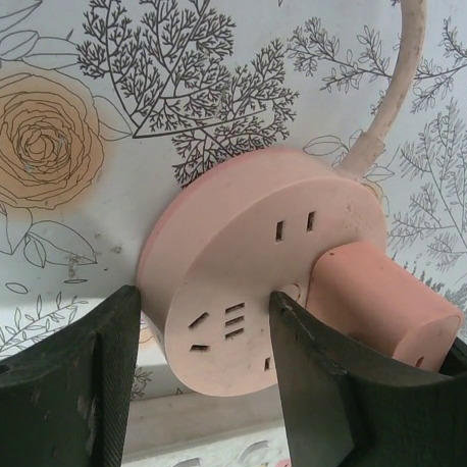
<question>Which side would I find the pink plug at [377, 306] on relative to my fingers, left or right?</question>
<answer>right</answer>
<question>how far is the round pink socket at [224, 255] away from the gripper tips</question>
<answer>approximately 28mm</answer>
